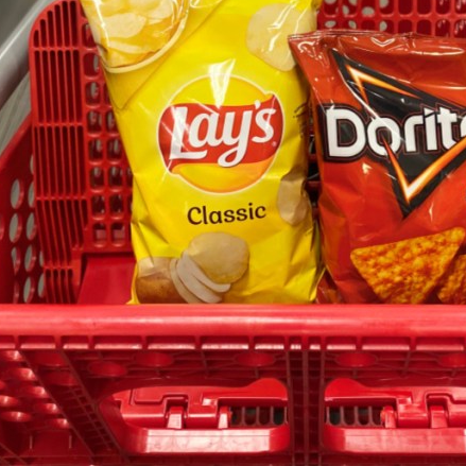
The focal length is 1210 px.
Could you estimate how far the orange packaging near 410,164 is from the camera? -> 40.7 inches
